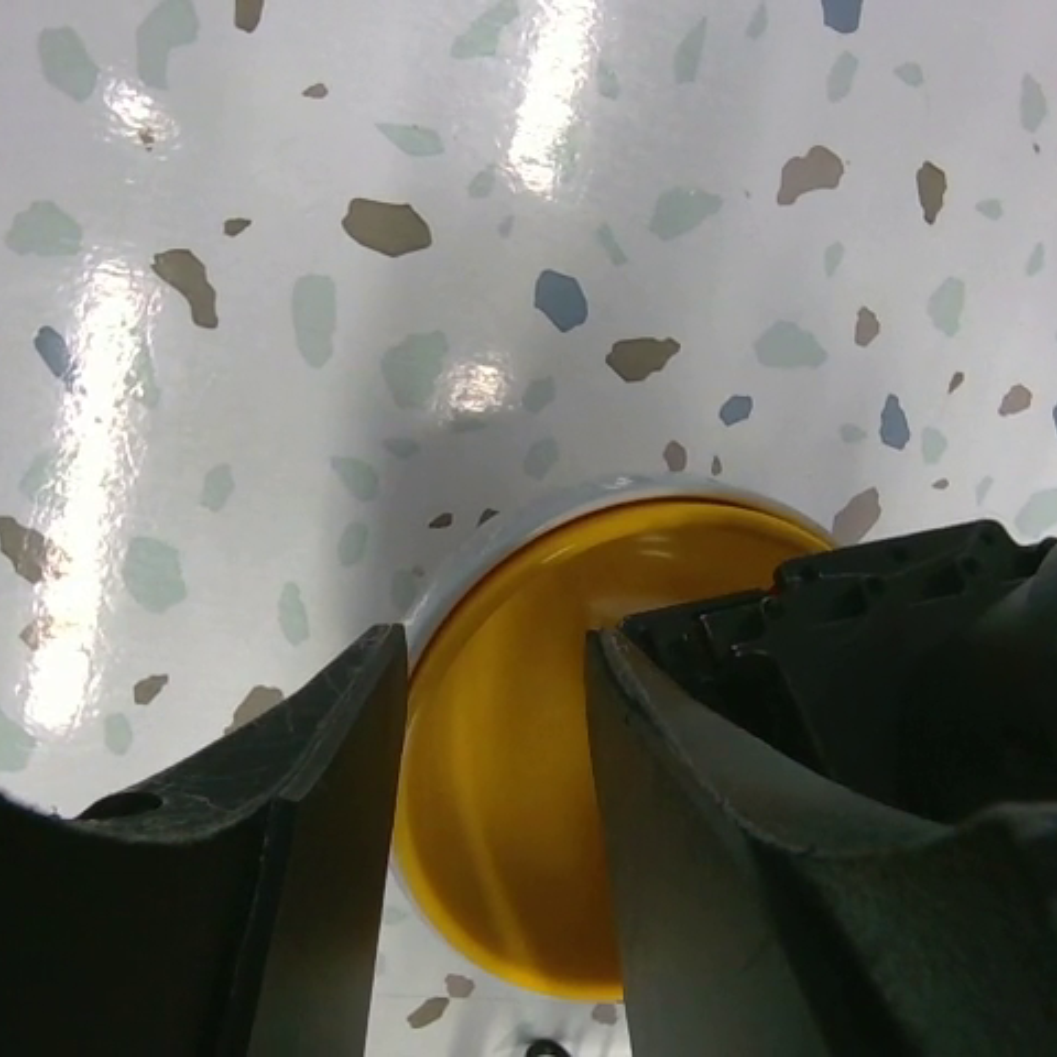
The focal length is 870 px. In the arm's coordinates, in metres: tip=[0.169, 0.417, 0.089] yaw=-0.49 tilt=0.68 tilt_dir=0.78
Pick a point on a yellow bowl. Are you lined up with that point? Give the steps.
Yellow bowl: at (498, 848)
Spot straight below the gripper: (459, 595)
Gap right in the image ≈ 0.010 m
Gap up in the image ≈ -0.064 m
Image right, in the arm's axes = (cos(yaw), sin(yaw)) = (cos(-0.49), sin(-0.49)) = (0.882, -0.471)
Image up, in the arm's axes = (-sin(yaw), cos(yaw)) = (0.471, 0.882)
Move = gap right × image right + gap up × image up = 0.010 × (0.882, -0.471) + (-0.064) × (0.471, 0.882) = (-0.021, -0.061) m
Target = tip + move = (0.169, 0.417) + (-0.021, -0.061) = (0.148, 0.356) m
Length of the move = √((-0.021)² + (-0.061)²) = 0.065 m
Lined up (within 0.02 m)? 0.065 ≥ 0.02, so no
